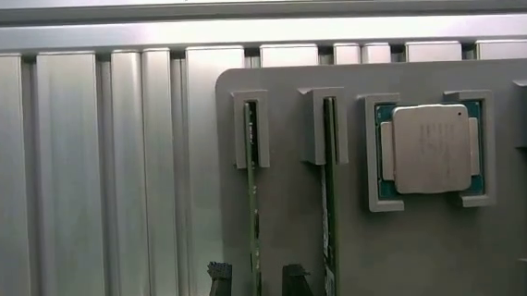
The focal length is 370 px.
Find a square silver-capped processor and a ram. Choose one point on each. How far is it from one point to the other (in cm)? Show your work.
Square silver-capped processor: at (433, 149), depth ≈ 17.6 cm
Ram: at (253, 208), depth ≈ 17.1 cm
Offset across the image ≈ 9.2 cm
Depth offset = 17.6 − 17.1 = 0.5 cm
Total distance = √(offset across the image² + depth offset²) = √(9.2² + 0.5²) = 9.2 cm
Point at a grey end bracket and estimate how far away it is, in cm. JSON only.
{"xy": [263, 131], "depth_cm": 16.6}
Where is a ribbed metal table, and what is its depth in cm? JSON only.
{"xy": [65, 191], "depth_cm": 19.3}
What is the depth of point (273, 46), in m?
0.197
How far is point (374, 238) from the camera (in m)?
0.189
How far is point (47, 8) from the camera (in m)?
0.192
